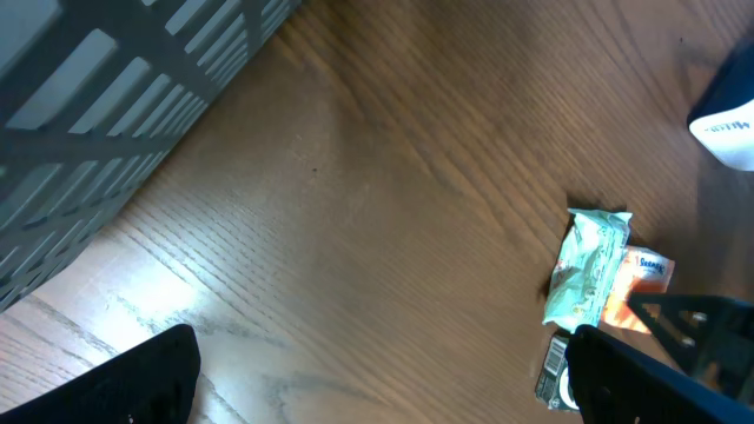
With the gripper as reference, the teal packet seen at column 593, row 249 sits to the right.
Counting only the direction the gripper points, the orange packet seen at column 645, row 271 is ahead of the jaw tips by 219 mm.
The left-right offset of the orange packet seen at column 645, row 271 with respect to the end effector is 244 mm to the right.
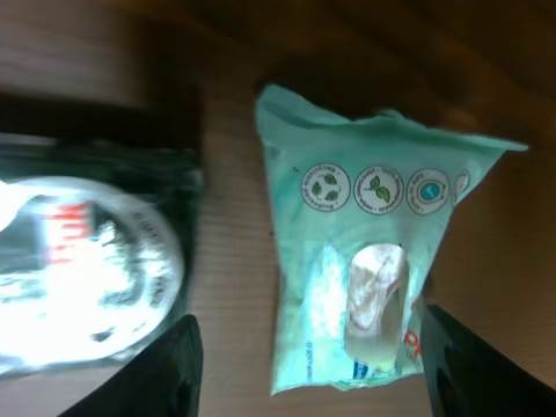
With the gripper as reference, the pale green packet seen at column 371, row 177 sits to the right.
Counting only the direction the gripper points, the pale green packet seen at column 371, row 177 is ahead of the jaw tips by 45 mm.
